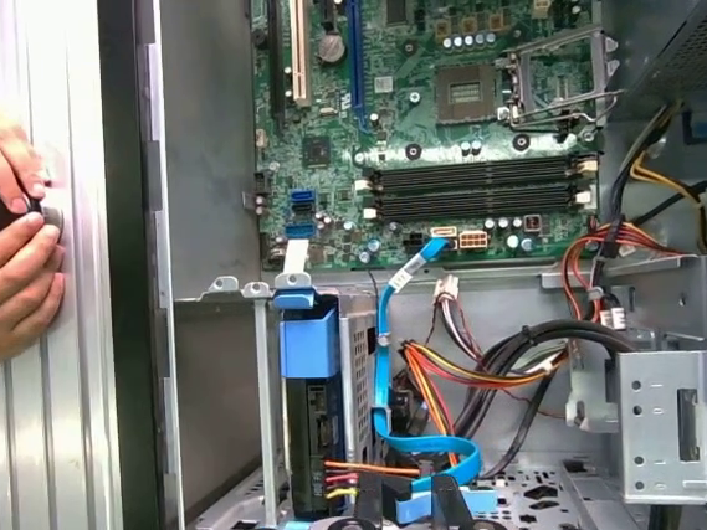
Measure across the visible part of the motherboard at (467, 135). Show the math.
Actual size ≈ 24.3 cm
Endpoints: (256, 135), (598, 135)
Size in pixels = 598 - 256 = 342 px
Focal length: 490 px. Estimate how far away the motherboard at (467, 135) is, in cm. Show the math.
Distance from the camera = focal length * actual size / size in pixels = 490 * 24.3 / 342 = 34.8 cm
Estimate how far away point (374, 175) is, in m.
0.341
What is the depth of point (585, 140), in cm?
32.9
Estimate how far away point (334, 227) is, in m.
0.362
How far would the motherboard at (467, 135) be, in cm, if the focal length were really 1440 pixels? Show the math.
Distance from the camera = focal length * actual size / size in pixels = 1440 * 24.3 / 342 = 102.3 cm
